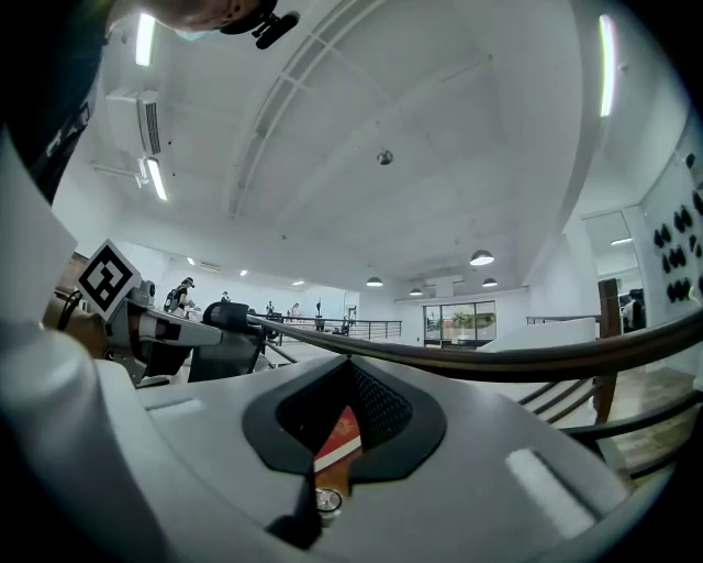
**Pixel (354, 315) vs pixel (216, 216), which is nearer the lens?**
Pixel (216, 216).

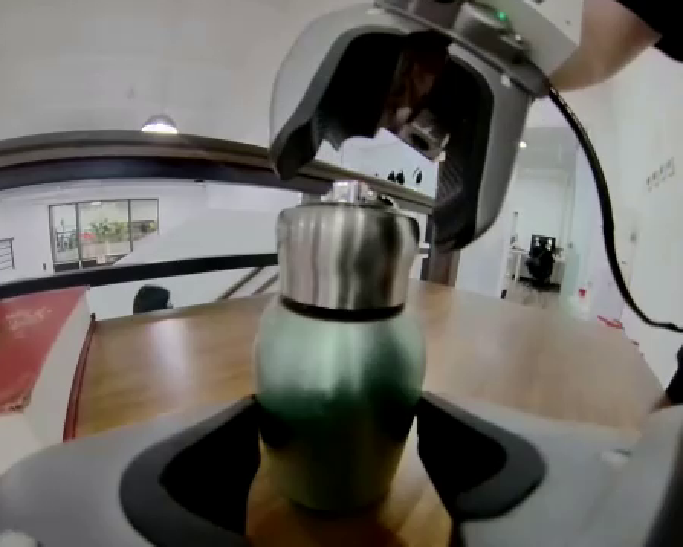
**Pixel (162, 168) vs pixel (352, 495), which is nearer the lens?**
Pixel (352, 495).

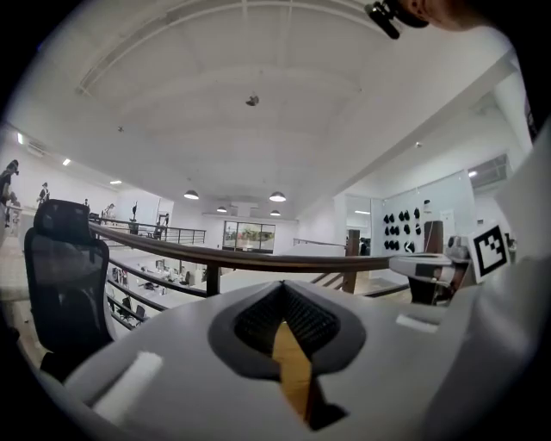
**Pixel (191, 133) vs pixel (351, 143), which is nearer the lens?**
Pixel (351, 143).

